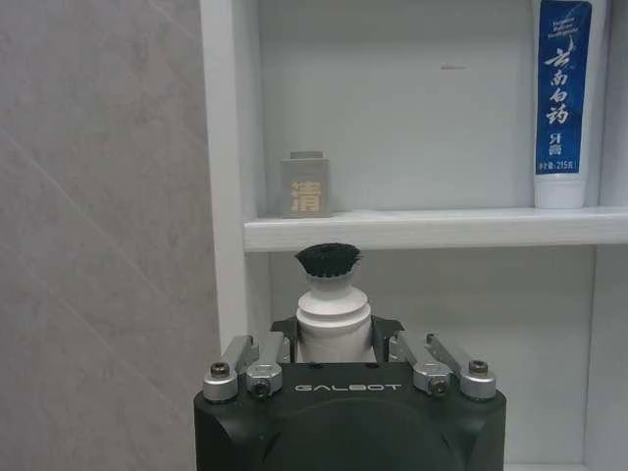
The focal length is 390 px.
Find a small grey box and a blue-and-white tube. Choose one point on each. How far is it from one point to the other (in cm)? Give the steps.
Small grey box: pixel (305, 183), depth ≈ 26.2 cm
Blue-and-white tube: pixel (561, 103), depth ≈ 27.4 cm
Offset across the image ≈ 19.3 cm
Depth offset = 27.4 − 26.2 = 1.2 cm
Distance = √(offset across the image² + depth offset²) = √(19.3² + 1.2²) = 19.3 cm
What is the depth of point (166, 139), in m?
0.327
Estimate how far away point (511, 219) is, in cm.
22.5
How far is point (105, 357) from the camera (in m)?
0.342
